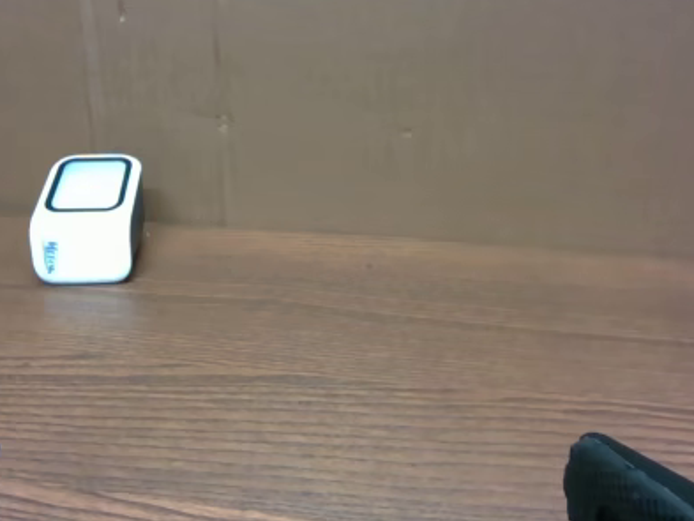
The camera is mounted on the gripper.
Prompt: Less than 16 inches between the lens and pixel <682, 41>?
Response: Nope

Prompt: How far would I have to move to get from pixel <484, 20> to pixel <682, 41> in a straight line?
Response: 7.0 inches

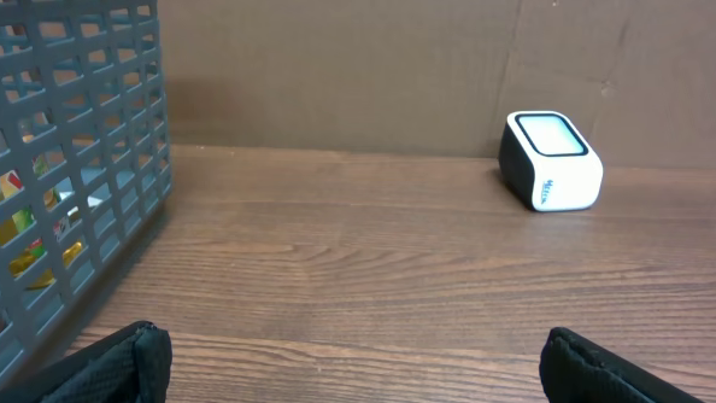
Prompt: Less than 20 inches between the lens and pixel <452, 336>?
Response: Yep

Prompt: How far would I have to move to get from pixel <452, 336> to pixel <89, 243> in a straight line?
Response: 11.1 inches

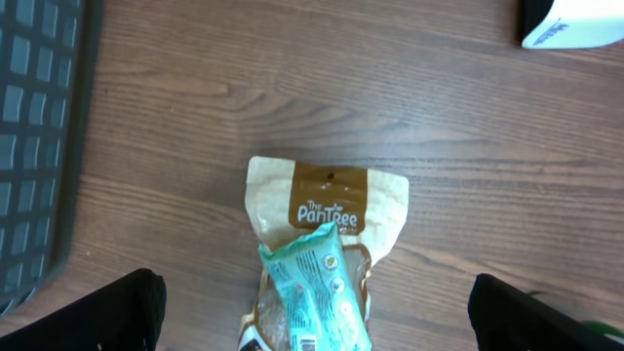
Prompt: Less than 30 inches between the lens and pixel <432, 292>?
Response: Yep

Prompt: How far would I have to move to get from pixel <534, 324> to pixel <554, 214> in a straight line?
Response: 12.2 inches

